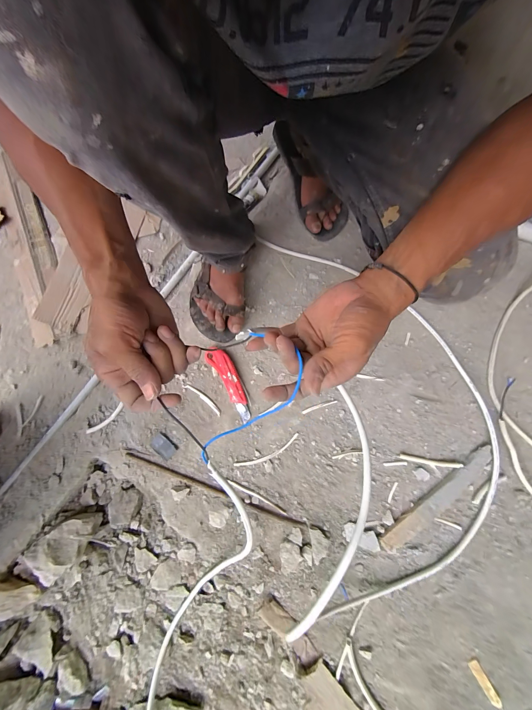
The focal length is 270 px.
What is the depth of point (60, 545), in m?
0.458
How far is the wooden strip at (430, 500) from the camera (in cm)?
47.2
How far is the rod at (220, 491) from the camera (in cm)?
49.4
